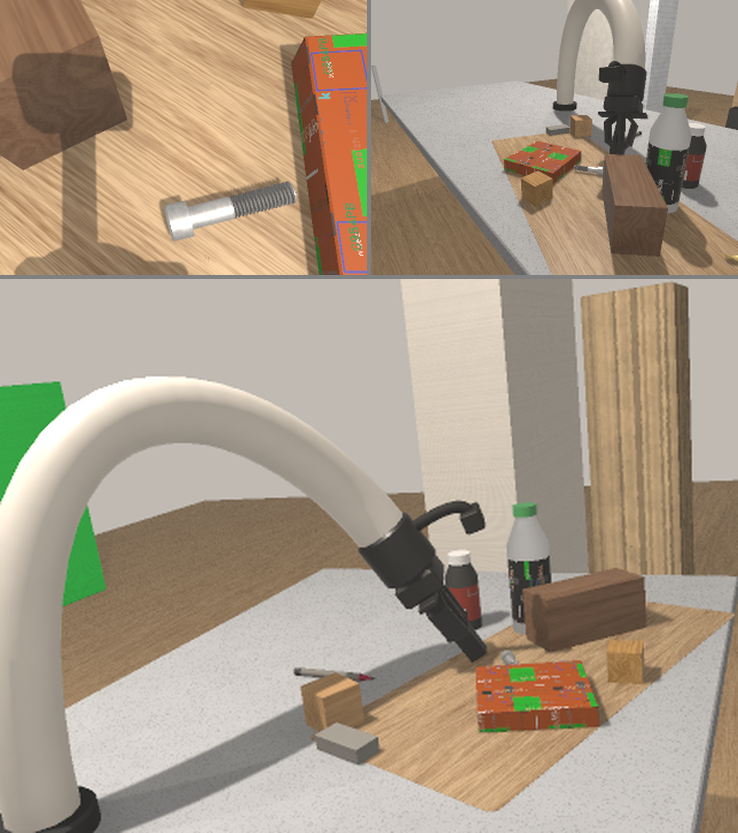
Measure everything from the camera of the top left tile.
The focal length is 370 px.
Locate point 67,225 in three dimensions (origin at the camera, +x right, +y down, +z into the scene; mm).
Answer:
(-53, 40, 162)

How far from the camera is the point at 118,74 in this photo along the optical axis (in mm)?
189

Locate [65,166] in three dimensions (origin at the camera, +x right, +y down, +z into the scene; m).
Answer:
(-0.057, 0.014, 0.171)

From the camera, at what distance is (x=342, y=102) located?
0.522ft

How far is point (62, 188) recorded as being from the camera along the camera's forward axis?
16.8 centimetres

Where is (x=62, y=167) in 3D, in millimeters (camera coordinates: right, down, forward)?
(-58, 15, 171)

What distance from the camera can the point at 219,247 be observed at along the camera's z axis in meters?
0.159

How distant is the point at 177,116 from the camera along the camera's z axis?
18.1cm

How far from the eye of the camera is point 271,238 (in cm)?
16.1

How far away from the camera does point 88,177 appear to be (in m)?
0.170

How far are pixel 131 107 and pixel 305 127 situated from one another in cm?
8.0

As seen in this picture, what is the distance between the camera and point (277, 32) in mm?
197

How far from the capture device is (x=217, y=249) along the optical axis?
0.159 metres
